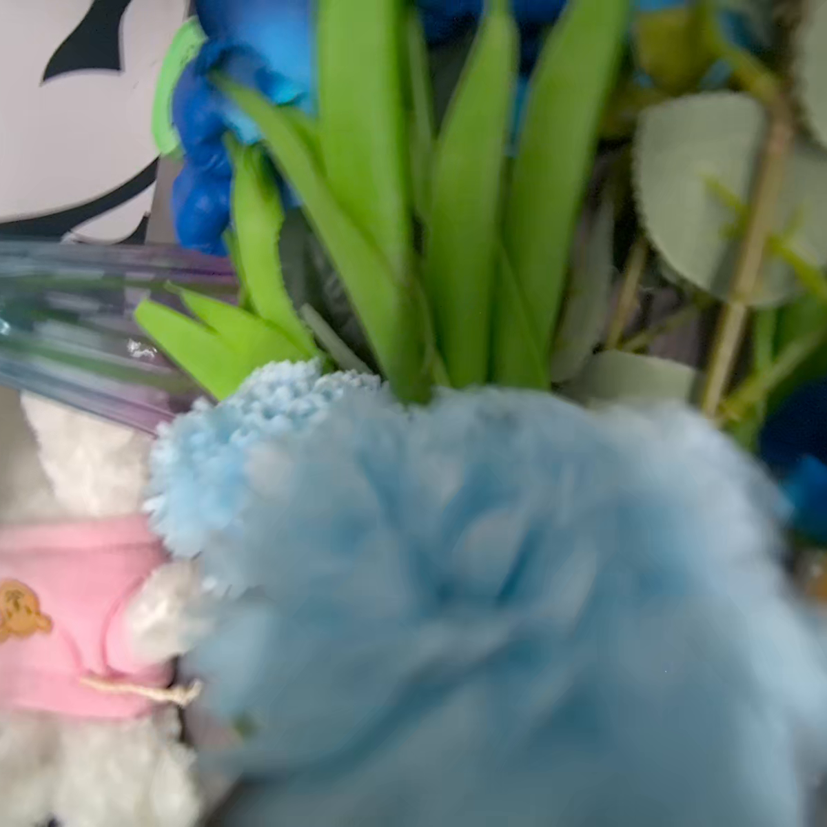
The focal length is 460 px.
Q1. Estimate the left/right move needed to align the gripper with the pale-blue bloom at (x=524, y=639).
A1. right: 1.5 centimetres

